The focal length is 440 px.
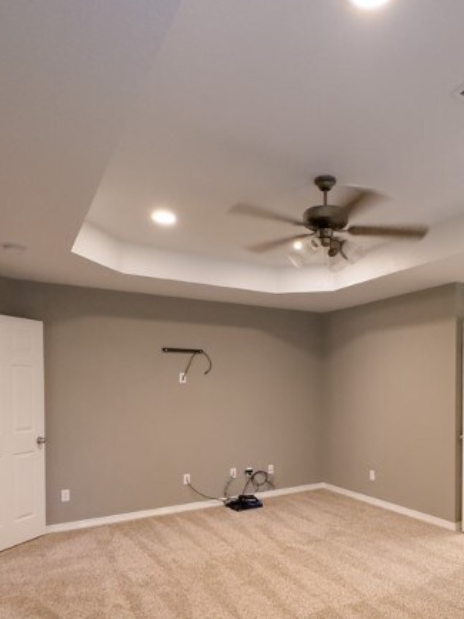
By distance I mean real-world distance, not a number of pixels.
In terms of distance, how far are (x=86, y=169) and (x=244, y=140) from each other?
84 cm

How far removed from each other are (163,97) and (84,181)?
618 mm

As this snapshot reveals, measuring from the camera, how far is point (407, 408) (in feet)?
15.5

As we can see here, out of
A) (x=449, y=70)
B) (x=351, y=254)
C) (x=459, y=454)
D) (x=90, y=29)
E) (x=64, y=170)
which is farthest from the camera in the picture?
(x=459, y=454)

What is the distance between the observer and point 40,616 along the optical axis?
2.78 m

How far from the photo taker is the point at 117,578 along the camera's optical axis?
3.31 m

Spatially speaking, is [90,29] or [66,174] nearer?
[90,29]

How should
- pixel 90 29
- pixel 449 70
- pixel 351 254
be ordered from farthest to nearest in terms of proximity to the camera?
pixel 351 254 → pixel 449 70 → pixel 90 29

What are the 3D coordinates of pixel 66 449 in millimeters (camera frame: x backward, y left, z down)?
(-4746, 1685, 1515)

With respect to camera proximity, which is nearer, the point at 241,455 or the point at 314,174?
the point at 314,174

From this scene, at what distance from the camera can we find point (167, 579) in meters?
3.22

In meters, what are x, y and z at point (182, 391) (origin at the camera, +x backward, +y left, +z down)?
(-5.38, 0.56, 1.03)

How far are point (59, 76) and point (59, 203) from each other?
1206 millimetres

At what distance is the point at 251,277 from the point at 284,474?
8.89 ft

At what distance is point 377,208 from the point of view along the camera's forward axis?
3476 mm

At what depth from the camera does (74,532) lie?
4480 millimetres

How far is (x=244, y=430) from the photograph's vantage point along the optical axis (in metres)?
5.62

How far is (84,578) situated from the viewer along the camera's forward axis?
3.34 metres

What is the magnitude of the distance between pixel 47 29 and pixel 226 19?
0.63 m

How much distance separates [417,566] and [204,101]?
355 centimetres

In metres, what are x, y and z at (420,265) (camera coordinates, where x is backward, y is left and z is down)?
(-3.86, -1.70, -0.37)

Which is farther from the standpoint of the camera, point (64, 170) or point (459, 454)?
point (459, 454)

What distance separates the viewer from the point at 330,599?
270 cm
